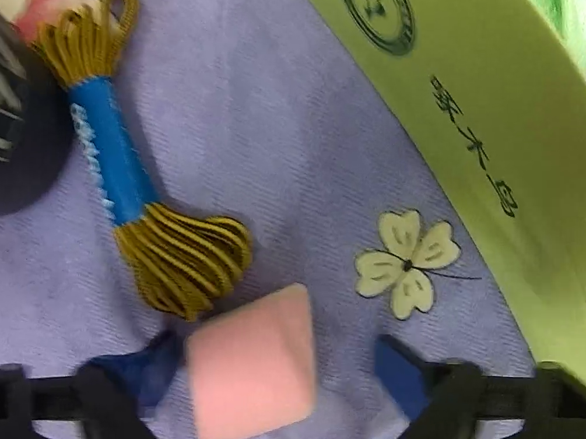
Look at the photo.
Of the green box and the pink sponge block at [252, 358], the camera is closer to the green box.
To fit around the pink sponge block at [252, 358], the fingers should spread 37 mm.
From the pink sponge block at [252, 358] to the green box at [521, 146] it is 91 mm.
